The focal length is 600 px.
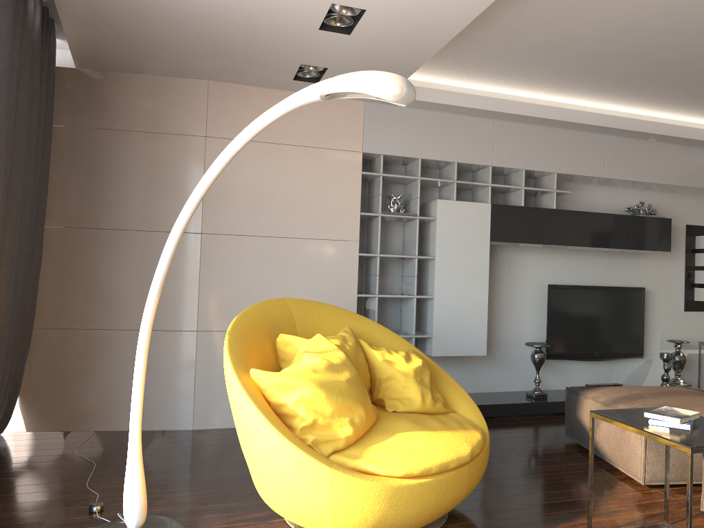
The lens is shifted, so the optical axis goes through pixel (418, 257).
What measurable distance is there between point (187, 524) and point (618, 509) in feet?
6.83

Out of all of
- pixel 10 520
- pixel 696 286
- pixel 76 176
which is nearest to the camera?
pixel 10 520

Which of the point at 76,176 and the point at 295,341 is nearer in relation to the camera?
the point at 295,341

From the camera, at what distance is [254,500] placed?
9.91 feet

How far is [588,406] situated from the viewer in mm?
4007

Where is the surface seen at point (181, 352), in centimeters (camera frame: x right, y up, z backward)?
(-167, -67, -427)

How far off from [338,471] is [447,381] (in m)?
1.36

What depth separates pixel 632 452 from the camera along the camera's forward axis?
345 cm

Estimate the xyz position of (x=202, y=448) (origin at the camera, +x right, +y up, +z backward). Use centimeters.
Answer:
(-138, -121, -385)

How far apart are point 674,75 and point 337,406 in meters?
3.54

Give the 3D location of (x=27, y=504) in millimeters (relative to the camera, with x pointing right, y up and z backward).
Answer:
(-1852, -1168, -2860)

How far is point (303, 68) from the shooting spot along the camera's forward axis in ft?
13.6

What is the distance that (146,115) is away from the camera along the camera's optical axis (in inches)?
168

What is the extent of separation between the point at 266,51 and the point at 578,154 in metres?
2.93

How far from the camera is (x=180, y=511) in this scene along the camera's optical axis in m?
2.85

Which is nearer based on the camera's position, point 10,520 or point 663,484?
point 10,520

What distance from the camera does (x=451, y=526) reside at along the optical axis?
278 centimetres

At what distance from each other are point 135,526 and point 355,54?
2.78 metres

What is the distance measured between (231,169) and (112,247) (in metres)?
0.98

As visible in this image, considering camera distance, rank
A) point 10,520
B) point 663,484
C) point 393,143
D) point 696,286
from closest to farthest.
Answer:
point 10,520
point 663,484
point 393,143
point 696,286

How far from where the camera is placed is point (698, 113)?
543 centimetres

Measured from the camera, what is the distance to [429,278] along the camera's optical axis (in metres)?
5.04

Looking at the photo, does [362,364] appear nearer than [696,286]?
Yes
